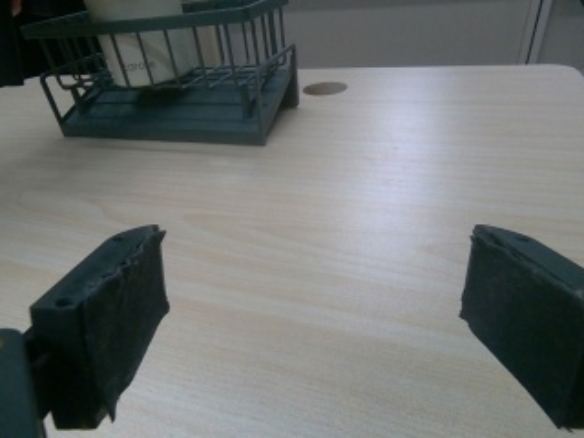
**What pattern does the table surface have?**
Light wood grain

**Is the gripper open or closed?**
Open

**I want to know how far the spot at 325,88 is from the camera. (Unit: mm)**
460 millimetres

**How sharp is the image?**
Slightly soft and grainy

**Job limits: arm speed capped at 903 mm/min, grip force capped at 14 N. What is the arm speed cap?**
The arm speed is capped at 903 mm/min.

